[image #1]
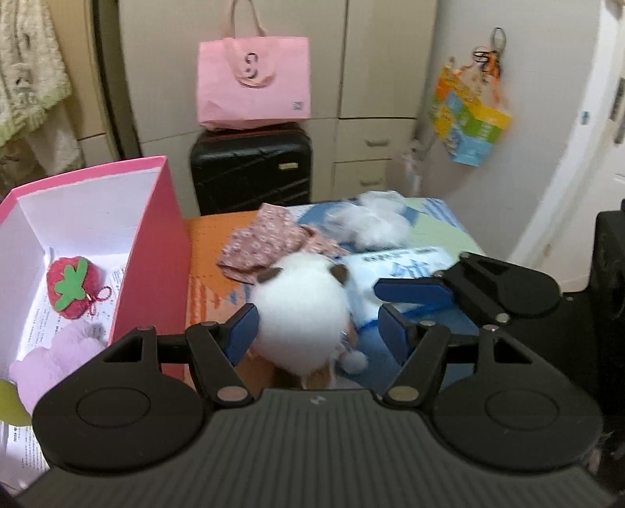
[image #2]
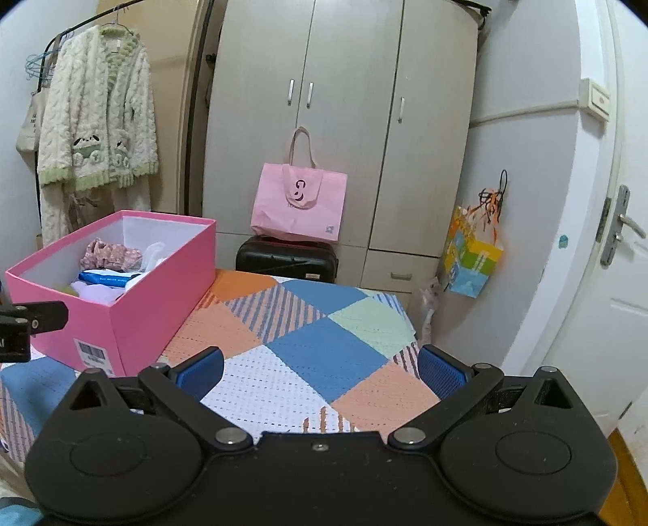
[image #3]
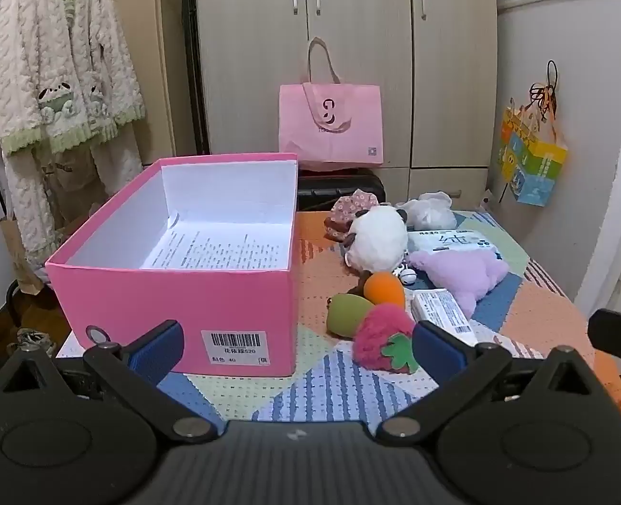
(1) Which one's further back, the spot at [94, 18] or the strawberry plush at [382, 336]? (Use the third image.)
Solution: The spot at [94, 18]
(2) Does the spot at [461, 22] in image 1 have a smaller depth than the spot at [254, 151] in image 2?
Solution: Yep
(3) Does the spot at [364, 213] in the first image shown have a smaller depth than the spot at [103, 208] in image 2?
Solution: Yep
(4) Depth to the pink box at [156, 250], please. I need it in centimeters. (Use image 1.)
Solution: About 17.9 cm
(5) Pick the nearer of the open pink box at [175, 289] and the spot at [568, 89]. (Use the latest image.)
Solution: The open pink box at [175, 289]
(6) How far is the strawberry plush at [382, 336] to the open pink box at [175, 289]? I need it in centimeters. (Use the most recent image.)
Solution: About 16.2 cm
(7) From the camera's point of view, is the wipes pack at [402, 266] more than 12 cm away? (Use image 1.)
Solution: Yep
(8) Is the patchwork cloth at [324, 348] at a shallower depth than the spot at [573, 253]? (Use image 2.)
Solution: Yep
